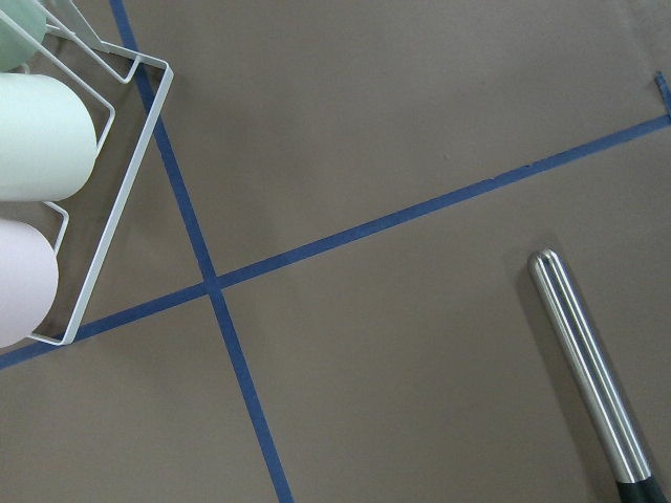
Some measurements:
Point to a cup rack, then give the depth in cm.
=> (123, 196), 37.2 cm
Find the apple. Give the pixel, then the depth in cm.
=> Not in the image.
